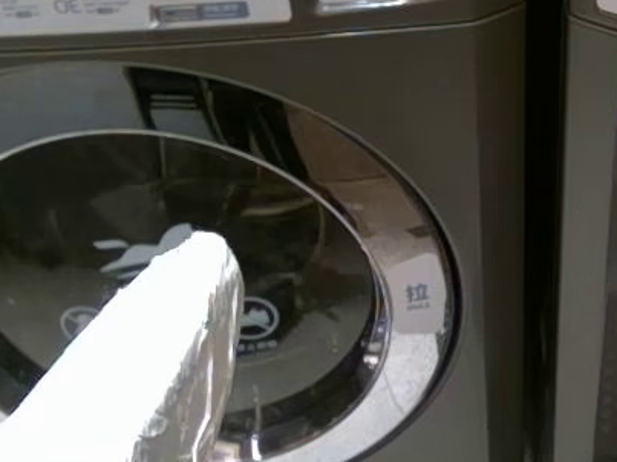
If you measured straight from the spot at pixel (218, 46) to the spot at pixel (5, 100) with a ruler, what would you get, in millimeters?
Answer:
around 171 millimeters
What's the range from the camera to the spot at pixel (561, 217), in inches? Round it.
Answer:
around 34 inches
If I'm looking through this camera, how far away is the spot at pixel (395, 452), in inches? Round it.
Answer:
around 43 inches
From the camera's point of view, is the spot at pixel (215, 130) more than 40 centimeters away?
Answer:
yes
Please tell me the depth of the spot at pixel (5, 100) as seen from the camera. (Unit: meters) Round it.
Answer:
around 0.83 meters
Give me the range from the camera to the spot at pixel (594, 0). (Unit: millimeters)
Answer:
around 718 millimeters
